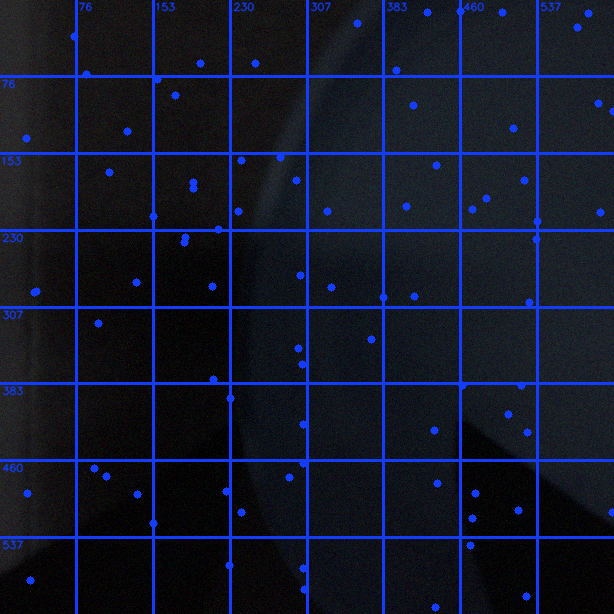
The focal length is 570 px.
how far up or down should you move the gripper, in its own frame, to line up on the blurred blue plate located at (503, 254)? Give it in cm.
Nudge it 3.1 cm up.
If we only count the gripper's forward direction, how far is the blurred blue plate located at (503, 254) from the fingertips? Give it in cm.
Around 3.7 cm forward.
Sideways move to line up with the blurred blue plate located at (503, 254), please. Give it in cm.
3.9 cm to the right, more or less.
